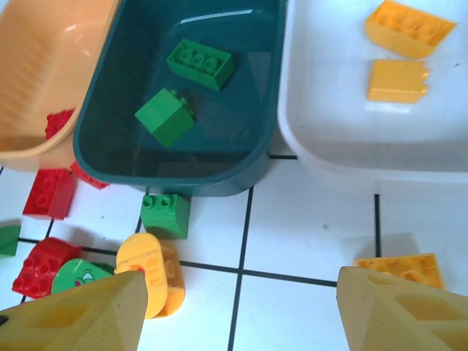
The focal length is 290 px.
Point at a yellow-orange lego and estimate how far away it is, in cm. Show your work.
Location: (410, 32)
Endpoints: (367, 17), (439, 43)
Size in pixels = sqrt((439 - 367)**2 + (43 - 17)**2) = 77 px
Physical size ~ 6.2 cm
Distance from the camera = focal length * physical size / size in pixels = 290 * 6.2 / 77 = 23.4 cm
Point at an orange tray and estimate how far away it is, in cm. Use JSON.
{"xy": [53, 39], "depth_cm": 38.5}
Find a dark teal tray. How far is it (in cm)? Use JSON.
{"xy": [220, 157], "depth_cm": 26.6}
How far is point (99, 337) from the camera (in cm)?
6.4
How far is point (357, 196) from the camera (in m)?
0.227
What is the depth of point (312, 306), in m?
0.205
